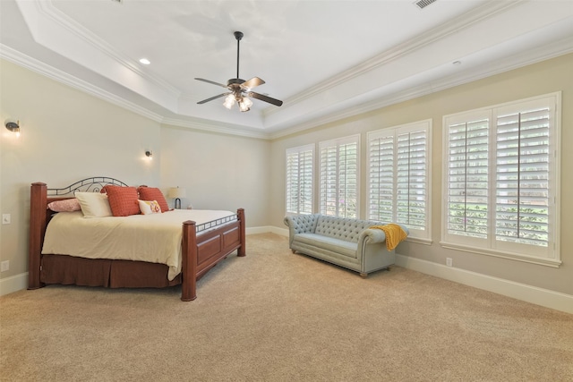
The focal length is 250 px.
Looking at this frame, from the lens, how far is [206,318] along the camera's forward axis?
2646 mm

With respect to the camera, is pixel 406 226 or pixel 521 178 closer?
pixel 521 178

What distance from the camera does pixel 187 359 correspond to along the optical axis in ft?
6.61

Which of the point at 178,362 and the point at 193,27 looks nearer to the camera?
the point at 178,362

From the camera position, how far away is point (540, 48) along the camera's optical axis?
2.95 metres

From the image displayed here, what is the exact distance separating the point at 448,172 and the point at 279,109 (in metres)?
3.99

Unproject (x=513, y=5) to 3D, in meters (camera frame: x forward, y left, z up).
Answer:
(2.73, -2.44, 1.99)

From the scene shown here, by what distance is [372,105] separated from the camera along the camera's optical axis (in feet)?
15.6

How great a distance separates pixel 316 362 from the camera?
1992 millimetres

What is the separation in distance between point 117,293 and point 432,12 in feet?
16.8

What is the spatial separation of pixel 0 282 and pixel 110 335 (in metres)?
2.04

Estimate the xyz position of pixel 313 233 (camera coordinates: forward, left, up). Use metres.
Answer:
(5.38, -0.58, -0.89)

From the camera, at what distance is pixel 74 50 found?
332cm

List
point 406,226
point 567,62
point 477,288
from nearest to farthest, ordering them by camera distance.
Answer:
point 567,62, point 477,288, point 406,226

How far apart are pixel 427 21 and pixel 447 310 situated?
3451mm

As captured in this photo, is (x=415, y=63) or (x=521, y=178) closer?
(x=521, y=178)

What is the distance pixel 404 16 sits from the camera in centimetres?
303

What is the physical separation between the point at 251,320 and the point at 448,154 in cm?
352

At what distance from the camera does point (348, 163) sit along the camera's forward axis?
5262 mm

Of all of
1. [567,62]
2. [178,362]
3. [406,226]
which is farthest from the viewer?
[406,226]

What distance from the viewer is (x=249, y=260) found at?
468cm

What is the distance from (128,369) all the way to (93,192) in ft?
9.91

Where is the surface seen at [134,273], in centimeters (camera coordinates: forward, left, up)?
(323, 193, -105)
